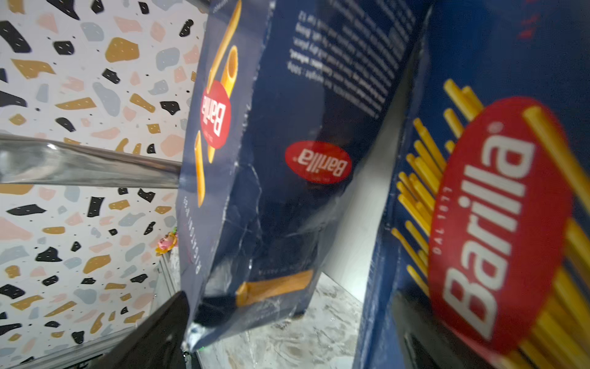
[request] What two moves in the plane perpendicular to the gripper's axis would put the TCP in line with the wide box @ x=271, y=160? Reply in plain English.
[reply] Move the gripper 1 centimeter left and 6 centimeters up.
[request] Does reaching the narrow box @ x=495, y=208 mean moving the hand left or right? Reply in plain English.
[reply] Pretty sure it's right.
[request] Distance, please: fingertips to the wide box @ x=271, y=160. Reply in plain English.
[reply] My estimate: 6 centimeters.
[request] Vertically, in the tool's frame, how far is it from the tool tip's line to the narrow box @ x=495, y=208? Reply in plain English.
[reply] The narrow box @ x=495, y=208 is 5 centimeters up.
